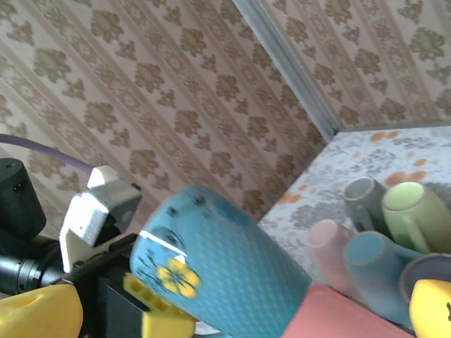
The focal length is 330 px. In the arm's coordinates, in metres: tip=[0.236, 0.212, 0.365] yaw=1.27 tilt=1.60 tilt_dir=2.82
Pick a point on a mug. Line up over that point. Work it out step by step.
Mug: pixel (222, 266)
Going straight down, the gripper lands: below the image
Gap right in the image ≈ -0.047 m
Gap up in the image ≈ 0.089 m
Image right, in the arm's axes = (cos(yaw), sin(yaw)) = (cos(1.27), sin(1.27)) = (0.296, 0.955)
Image up, in the arm's axes = (-sin(yaw), cos(yaw)) = (-0.955, 0.296)
Move = gap right * image right + gap up * image up = -0.047 * (0.296, 0.955) + 0.089 * (-0.955, 0.296) = (-0.099, -0.019) m
New position = tip + move = (0.236, 0.212) + (-0.099, -0.019) = (0.137, 0.193) m
Length of the move = sqrt((-0.099)^2 + (-0.019)^2) = 0.101 m
Lined up already (within 0.02 m)? 0.101 >= 0.02, so no
